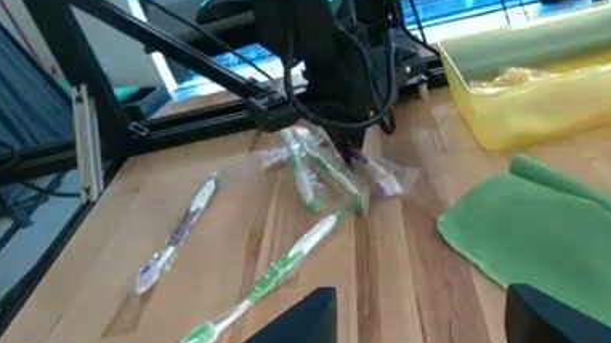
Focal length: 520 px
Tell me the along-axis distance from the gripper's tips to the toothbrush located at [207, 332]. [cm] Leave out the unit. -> 23.6
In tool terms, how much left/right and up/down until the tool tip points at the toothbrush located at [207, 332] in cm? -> left 14.0, down 16.4
